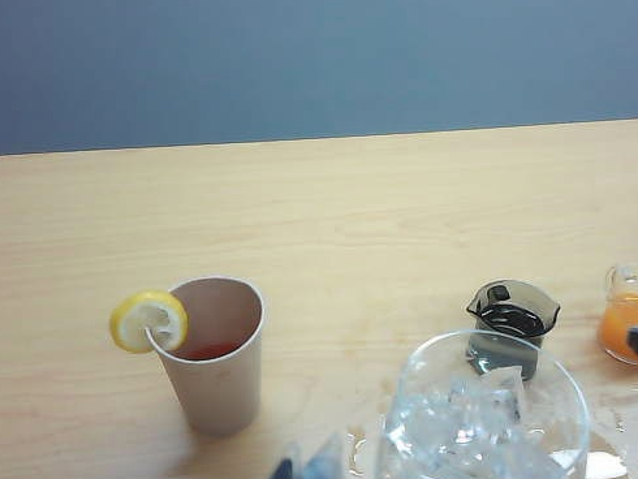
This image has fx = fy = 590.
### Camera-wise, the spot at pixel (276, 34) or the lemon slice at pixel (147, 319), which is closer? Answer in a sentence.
Depth-wise, of the spot at pixel (276, 34) and the lemon slice at pixel (147, 319), the nearer is the lemon slice at pixel (147, 319).

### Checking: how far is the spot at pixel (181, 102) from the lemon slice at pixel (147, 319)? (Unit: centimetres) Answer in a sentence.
Going straight from the spot at pixel (181, 102) to the lemon slice at pixel (147, 319) covers 143.3 cm.

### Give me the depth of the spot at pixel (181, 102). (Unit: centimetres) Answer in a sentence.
The camera's distance to the spot at pixel (181, 102) comes out to 170.8 cm.

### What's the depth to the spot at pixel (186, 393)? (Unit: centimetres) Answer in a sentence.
The estimated depth of the spot at pixel (186, 393) from the camera is 38.2 cm.

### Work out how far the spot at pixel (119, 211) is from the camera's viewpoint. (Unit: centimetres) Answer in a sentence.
The spot at pixel (119, 211) has a depth from the camera of 62.6 cm.

